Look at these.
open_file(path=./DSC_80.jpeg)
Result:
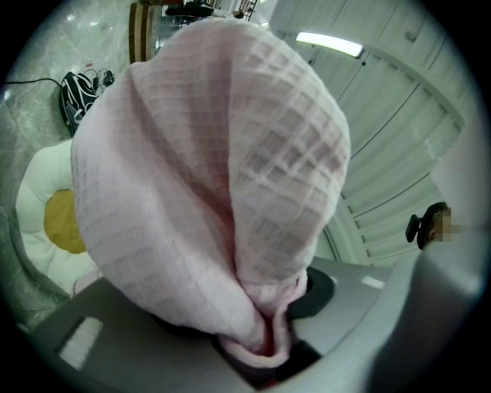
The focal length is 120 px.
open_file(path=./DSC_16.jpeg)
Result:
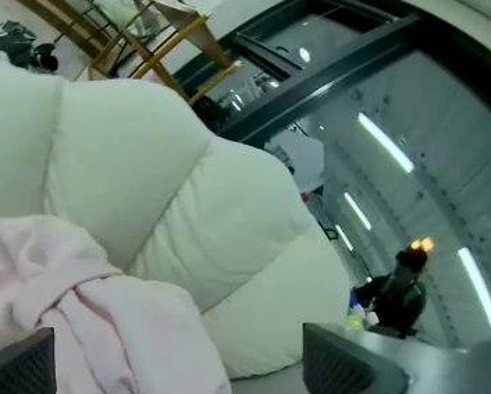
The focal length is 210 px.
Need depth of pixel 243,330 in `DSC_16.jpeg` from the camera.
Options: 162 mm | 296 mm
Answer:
296 mm
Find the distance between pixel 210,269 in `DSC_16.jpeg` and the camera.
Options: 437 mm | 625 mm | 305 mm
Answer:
305 mm
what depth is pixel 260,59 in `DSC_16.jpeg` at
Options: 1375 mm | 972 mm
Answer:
1375 mm
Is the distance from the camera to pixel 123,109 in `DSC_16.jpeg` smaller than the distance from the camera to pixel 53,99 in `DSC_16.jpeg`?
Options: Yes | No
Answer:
No
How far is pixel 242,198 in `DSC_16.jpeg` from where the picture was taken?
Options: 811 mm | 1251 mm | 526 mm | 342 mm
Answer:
342 mm
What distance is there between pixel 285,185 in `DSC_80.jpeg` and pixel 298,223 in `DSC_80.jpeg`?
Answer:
29 mm
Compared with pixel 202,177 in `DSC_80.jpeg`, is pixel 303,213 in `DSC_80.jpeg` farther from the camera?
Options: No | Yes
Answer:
No
